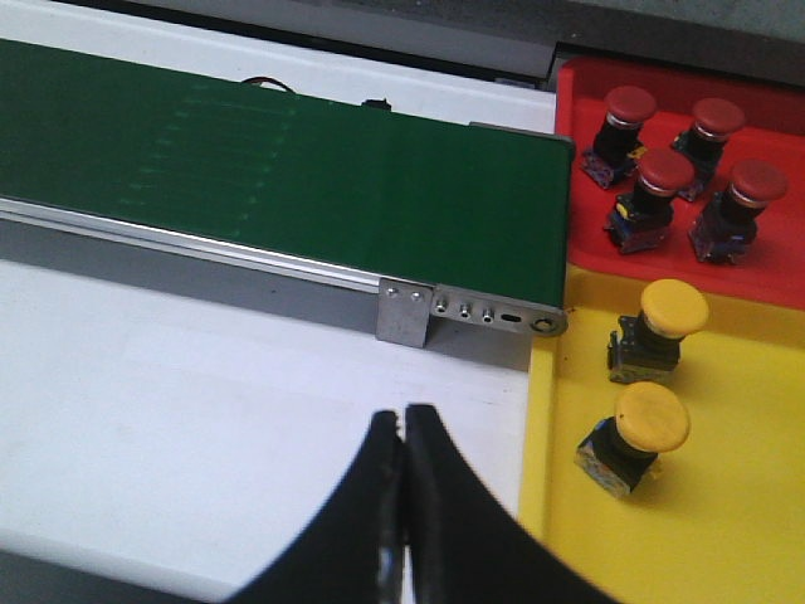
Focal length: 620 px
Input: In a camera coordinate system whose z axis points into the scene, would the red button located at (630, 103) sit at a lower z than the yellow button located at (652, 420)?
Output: no
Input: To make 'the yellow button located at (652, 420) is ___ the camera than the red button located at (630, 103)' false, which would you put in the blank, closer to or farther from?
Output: farther from
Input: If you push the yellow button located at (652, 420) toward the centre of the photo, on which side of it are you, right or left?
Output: right
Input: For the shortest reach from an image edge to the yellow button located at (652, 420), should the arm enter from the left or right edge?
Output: right
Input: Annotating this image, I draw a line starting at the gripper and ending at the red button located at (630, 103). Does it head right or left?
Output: right
